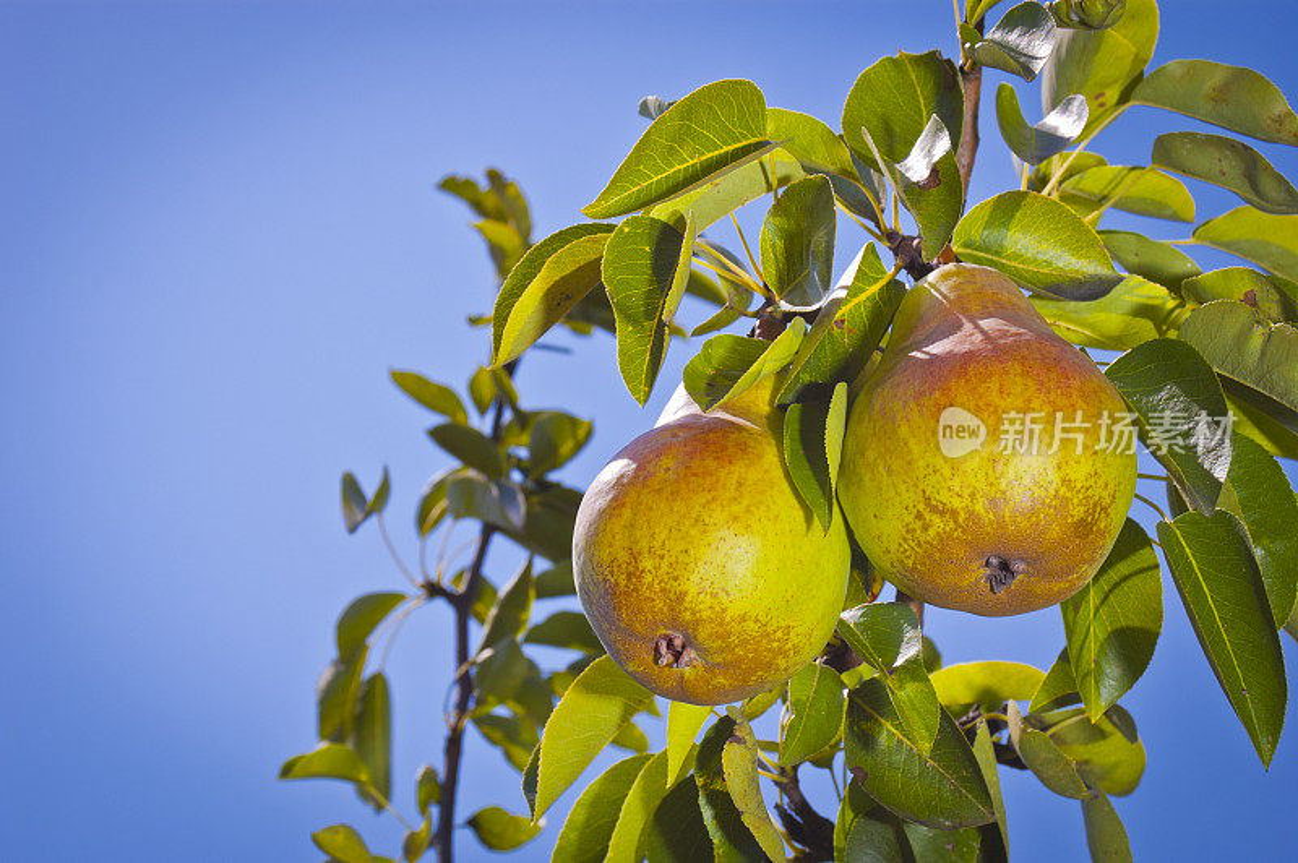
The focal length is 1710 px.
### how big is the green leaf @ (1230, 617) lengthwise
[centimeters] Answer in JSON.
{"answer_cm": 7.1}

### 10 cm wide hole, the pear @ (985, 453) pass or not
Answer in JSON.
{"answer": true}

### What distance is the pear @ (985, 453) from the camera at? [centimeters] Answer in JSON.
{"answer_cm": 40.8}

